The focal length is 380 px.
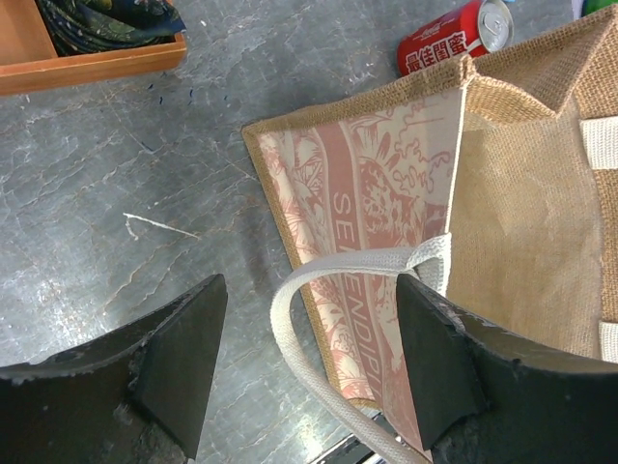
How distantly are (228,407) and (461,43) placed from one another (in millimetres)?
430

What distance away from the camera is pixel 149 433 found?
0.258 ft

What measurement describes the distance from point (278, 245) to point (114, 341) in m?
0.31

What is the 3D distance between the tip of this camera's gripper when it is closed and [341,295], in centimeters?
18.0

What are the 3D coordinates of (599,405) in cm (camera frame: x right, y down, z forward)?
(3.6, 2.2, 4.8)

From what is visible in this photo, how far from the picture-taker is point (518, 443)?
6.5cm

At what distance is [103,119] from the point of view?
309mm

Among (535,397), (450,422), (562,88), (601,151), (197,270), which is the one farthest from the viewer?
(197,270)

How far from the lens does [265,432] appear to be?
1.314ft

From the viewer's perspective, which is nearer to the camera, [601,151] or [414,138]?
[414,138]

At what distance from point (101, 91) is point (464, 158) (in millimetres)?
311

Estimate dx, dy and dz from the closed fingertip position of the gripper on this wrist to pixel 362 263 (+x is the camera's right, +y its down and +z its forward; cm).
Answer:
(2.8, -0.2, 5.4)

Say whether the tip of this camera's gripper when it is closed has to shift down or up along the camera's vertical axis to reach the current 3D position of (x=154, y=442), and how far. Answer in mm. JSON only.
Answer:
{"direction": "down", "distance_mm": 26}

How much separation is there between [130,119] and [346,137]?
0.19 m

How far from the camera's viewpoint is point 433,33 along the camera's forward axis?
39.5cm

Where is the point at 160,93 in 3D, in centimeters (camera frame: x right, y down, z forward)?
(-13.5, -12.1, 32.8)

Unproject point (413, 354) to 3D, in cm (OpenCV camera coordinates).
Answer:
(3.2, 4.0, 12.1)

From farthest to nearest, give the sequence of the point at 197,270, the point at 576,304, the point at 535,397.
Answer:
the point at 197,270 → the point at 576,304 → the point at 535,397

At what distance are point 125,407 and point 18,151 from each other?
0.989ft

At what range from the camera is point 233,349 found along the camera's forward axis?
37.7 centimetres

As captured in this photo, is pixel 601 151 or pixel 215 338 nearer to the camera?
pixel 215 338

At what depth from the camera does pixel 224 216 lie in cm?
36.4

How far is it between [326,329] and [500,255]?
0.20 m

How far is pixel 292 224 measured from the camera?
393mm

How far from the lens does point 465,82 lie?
0.15 metres

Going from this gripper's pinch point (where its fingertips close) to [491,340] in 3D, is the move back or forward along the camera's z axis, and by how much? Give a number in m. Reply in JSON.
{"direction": "back", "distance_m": 0.066}

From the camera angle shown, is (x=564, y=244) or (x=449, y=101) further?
(x=564, y=244)
